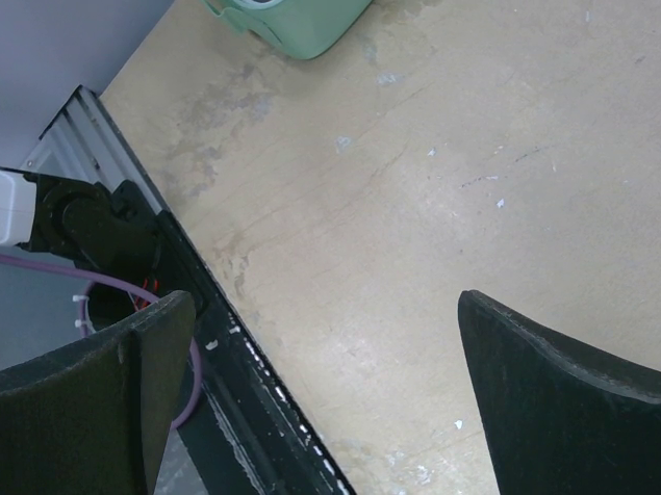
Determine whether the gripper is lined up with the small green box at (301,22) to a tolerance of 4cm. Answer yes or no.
No

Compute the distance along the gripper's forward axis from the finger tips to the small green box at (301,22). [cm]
About 32.9cm, forward only.

